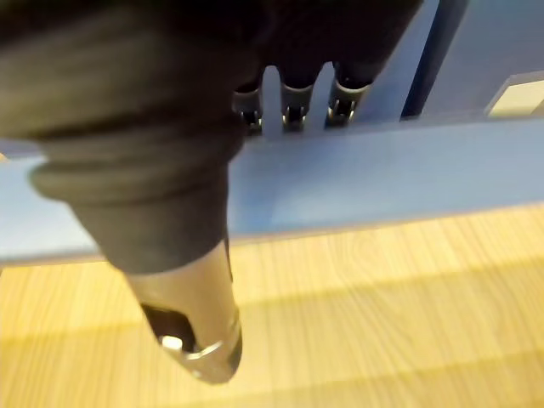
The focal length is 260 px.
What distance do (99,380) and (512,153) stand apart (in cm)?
38.3

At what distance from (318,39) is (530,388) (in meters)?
0.35

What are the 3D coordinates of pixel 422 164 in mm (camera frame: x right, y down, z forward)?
(80, -25, 131)

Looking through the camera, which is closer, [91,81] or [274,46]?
[91,81]

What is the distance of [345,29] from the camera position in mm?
75

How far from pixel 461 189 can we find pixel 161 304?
13.1 centimetres

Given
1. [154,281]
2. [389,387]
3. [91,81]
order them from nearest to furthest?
[91,81] → [154,281] → [389,387]

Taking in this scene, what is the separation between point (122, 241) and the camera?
0.181ft

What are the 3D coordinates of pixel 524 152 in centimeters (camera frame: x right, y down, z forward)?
(11.7, -2.7, 11.4)

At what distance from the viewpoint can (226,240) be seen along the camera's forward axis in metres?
0.07

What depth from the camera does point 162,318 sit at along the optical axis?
65mm

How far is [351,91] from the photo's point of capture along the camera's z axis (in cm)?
13.4

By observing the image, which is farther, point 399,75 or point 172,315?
point 399,75

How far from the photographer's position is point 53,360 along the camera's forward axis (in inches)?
11.18

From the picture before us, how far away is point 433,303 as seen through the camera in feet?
0.94

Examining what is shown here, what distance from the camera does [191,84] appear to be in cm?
4.5

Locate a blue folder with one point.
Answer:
(382, 182)

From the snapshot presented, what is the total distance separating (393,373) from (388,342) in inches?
1.08
